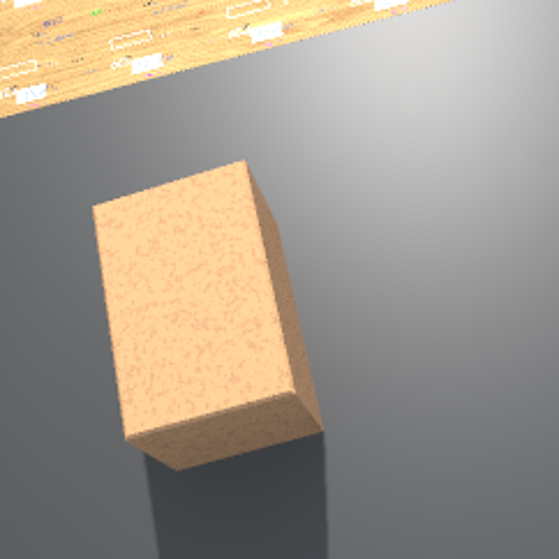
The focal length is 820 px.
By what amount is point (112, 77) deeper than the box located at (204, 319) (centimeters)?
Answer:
136.4 cm
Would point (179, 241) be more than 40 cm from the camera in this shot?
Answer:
no
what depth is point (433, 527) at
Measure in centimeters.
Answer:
19.9 cm
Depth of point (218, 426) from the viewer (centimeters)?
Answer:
19.7 cm
